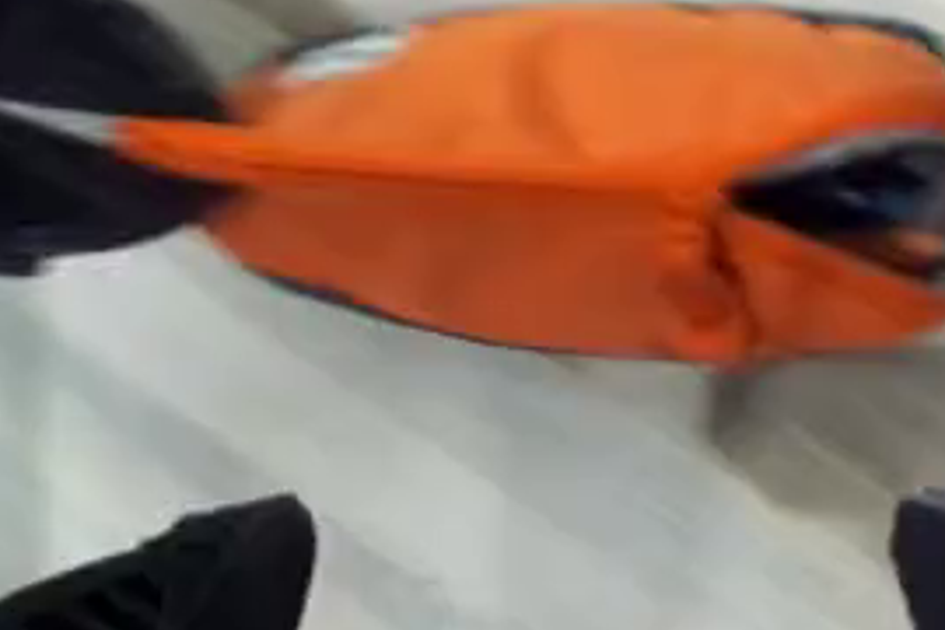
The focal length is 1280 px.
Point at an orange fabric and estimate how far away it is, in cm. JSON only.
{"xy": [488, 176], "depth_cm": 27.7}
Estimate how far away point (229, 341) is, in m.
0.437
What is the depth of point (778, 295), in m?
0.279
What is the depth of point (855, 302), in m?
0.275
